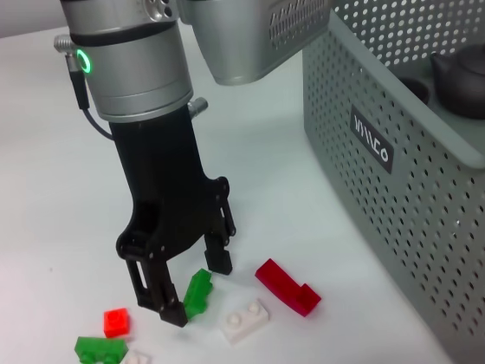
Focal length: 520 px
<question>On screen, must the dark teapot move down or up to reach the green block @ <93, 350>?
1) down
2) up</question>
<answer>1</answer>
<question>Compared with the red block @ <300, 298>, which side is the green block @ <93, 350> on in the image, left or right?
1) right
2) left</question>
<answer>2</answer>
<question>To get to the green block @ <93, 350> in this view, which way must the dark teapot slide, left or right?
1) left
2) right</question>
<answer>1</answer>
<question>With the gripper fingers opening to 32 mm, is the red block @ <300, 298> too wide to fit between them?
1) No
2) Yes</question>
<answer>1</answer>
